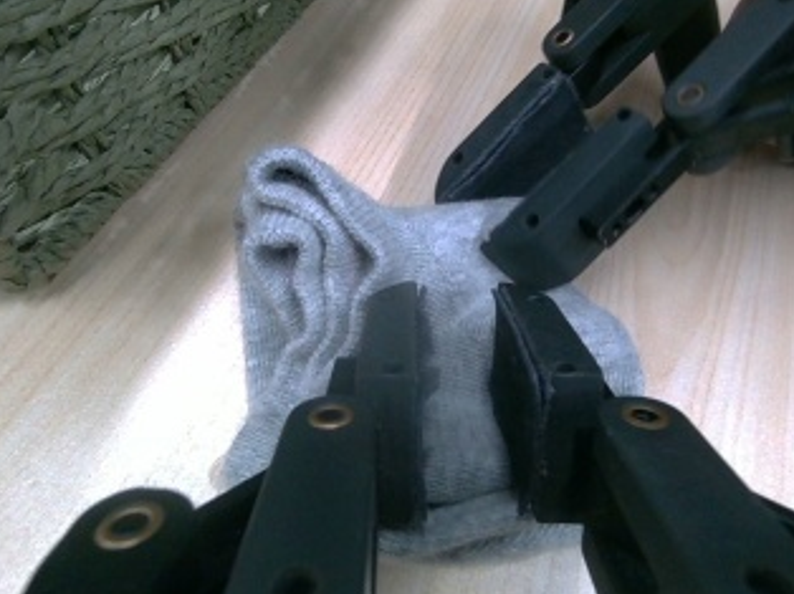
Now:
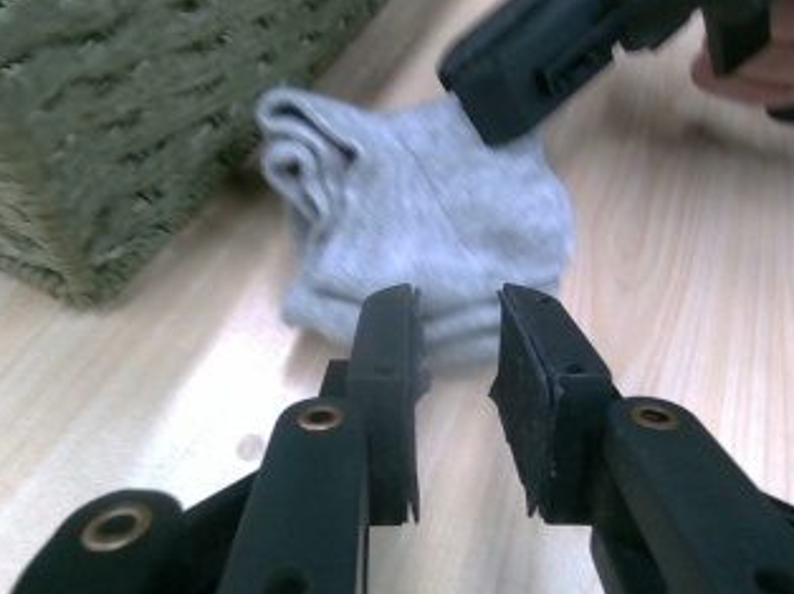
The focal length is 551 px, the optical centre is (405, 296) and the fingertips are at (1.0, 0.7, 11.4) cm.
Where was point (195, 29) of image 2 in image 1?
out of view
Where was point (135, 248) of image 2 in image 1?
[73, 218]
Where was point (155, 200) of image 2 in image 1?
[99, 156]
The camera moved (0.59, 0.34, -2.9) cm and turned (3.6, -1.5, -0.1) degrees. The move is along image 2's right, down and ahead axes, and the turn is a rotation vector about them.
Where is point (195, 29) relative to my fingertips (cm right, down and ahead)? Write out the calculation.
In image 1: out of view, so can't triangulate
Depth by eye ≈ 12.8 cm
Right of the camera = (x - centre x) · depth / focal length = (195 - 405) · 12.8 / 551 = -4.9 cm
Down from the camera = (y - centre y) · depth / focal length = (29 - 296) · 12.8 / 551 = -6.2 cm
From the fingertips = (right, down, depth) - fingertips = (-4.9, -6.2, 12.8) - (1.0, 0.7, 11.4) = (-5.9, -6.9, 1.4) cm
Would the fingertips close on that exact spot? no
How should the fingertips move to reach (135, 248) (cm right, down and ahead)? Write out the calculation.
In image 1: (73, 218)
Lens distortion: small
Corrected for the turn = (73, 218) rotated by (-3.6, 1.5, 0.1) degrees = (95, 253)
Parallax in x = 95 - 135 = -40 px
Pixels from centre = 95 - 405 = -310 px
Depth = (focal length · move right - pixels from centre · move ahead) / parallax = (551 · 0.59 - (-310) · (-2.9)) / (-40) = (325.09 - 899) / (-40) = -573.91 / (-40) = 14.3 cm
Right of the camera = (x - centre x) · depth / focal length = (135 - 405) · 14.3 / 551 = -7.0 cm
Down from the camera = (y - centre y) · depth / focal length = (248 - 296) · 14.3 / 551 = -1.2 cm
From the fingertips = (right, down, depth) - fingertips = (-7.0, -1.2, 14.3) - (1.0, 0.7, 11.4) = (-8.0, -1.9, 2.9) cm
Would the fingertips close on that exact spot? no
